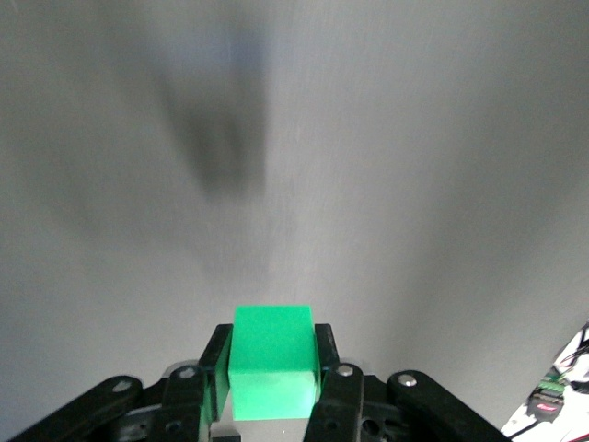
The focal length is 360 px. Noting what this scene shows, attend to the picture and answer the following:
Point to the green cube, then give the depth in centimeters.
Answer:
(273,362), 13.8 centimeters

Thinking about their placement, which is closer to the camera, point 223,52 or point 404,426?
point 404,426

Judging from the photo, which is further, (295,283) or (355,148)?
(295,283)

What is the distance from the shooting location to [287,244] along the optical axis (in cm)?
24.0

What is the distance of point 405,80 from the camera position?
0.187 metres

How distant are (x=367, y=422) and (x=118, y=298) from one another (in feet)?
0.671

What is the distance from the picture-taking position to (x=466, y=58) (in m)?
0.184

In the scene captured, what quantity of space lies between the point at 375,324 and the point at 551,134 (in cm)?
18.7

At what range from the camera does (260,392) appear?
0.459 feet

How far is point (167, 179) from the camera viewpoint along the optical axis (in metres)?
0.201

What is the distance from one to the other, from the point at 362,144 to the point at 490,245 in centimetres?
13.9

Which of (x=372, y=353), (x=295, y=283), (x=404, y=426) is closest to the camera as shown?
(x=404, y=426)

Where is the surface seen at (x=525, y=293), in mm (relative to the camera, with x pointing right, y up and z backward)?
(197, -59, -306)

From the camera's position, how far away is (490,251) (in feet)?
0.887

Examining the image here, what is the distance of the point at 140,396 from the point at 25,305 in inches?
7.44

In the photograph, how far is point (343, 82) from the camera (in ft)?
0.601

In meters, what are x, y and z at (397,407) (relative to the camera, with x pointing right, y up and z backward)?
(0.030, -0.054, -0.105)

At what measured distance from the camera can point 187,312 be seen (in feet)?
0.872
